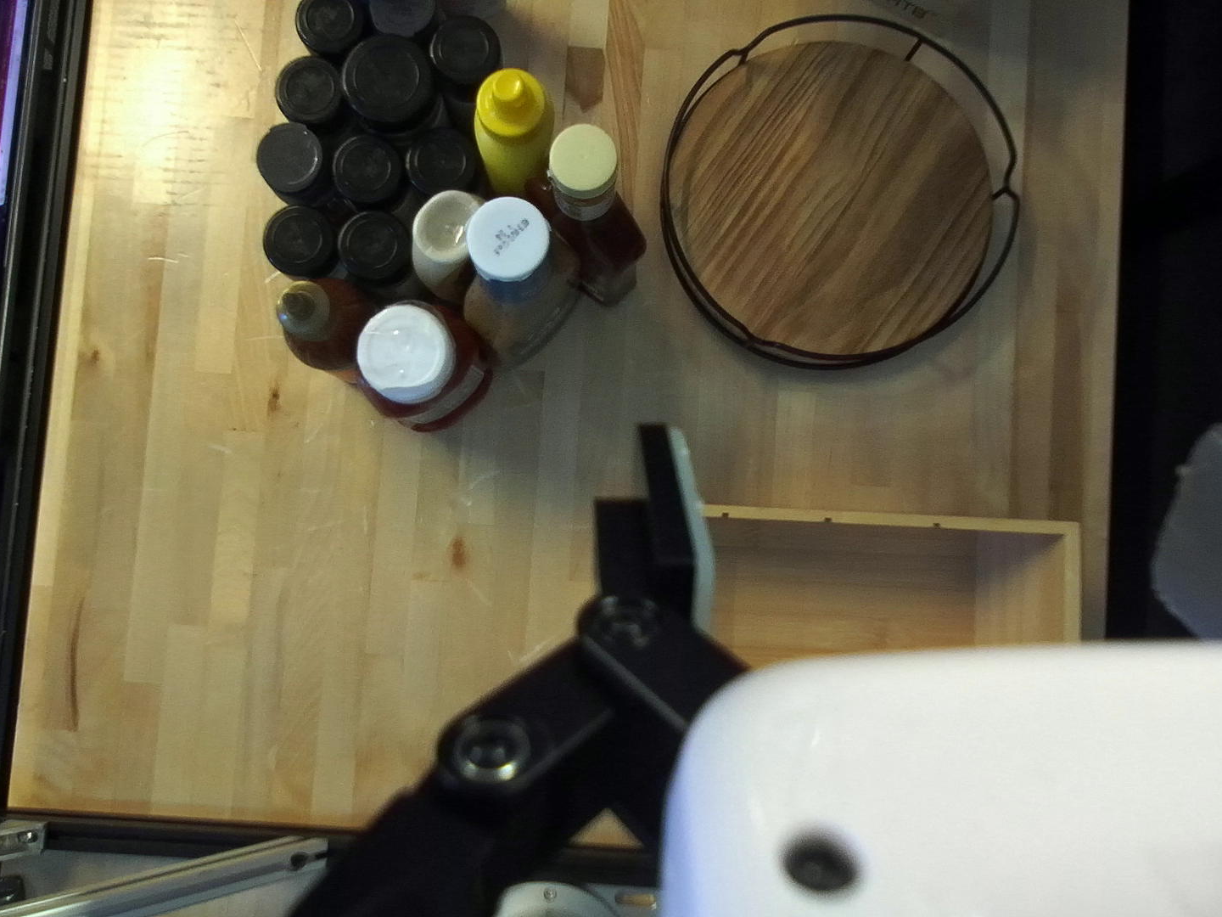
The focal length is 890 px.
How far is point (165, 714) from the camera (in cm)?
63.2
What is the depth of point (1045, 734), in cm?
8.0
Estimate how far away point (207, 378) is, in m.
0.646
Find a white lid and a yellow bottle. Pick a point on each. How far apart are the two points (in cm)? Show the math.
White lid: pixel (404, 348), depth ≈ 49.4 cm
Yellow bottle: pixel (512, 100), depth ≈ 50.0 cm
Gap across the image ≈ 15.2 cm
Depth gap = 50.0 - 49.4 = 0.6 cm
Total distance = √(gap across the image² + depth gap²) = √(15.2² + 0.6²) = 15.2 cm
